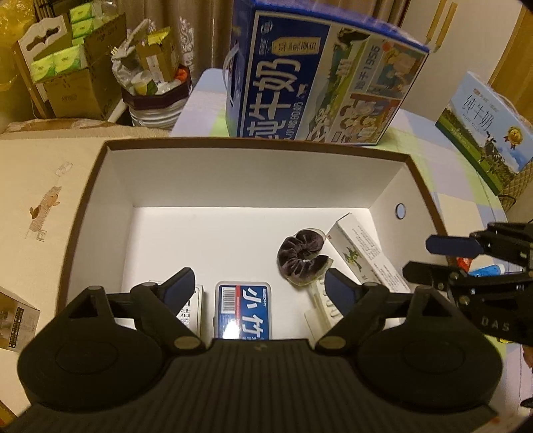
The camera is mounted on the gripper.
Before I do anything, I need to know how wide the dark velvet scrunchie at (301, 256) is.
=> 5.0 cm
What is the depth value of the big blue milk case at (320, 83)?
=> 29.1 cm
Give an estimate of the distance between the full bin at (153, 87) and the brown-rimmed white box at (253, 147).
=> 81.8 cm
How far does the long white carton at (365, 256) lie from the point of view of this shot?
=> 26.4 cm
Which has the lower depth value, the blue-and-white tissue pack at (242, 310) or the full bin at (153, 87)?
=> the blue-and-white tissue pack
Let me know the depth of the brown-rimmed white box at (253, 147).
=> 23.4 cm
